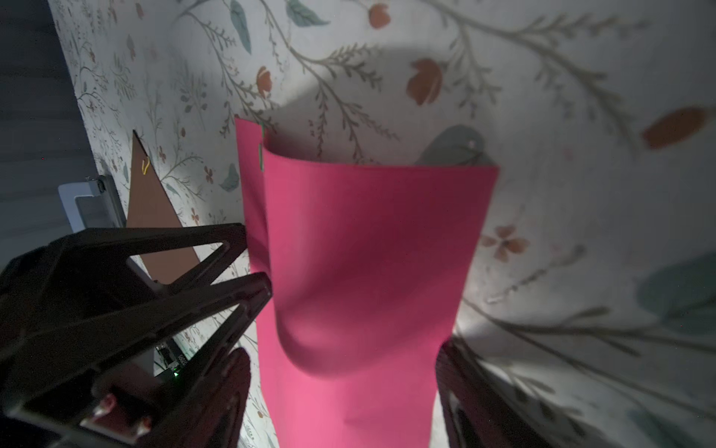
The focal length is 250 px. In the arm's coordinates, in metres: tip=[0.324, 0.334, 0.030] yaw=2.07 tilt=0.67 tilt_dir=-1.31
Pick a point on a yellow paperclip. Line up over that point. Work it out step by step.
Yellow paperclip: at (145, 165)
Spot straight below the gripper: (354, 356)
Gap right in the picture ≈ -0.272 m
Gap up in the picture ≈ 0.046 m
Picture right, in the arm's axes = (cos(yaw), sin(yaw)) = (cos(2.07), sin(2.07)) = (-0.479, 0.878)
Picture up, in the arm's axes = (-sin(yaw), cos(yaw)) = (-0.878, -0.479)
Move = gap right × picture right + gap up × picture up = -0.272 × (-0.479, 0.878) + 0.046 × (-0.878, -0.479) = (0.090, -0.261) m
Goal = tip + move = (0.324, 0.334) + (0.090, -0.261) = (0.414, 0.073) m
Distance to move = √(0.090² + (-0.261)²) = 0.276 m
Already lined up (within 0.02 m)? 0.276 ≥ 0.02, so no
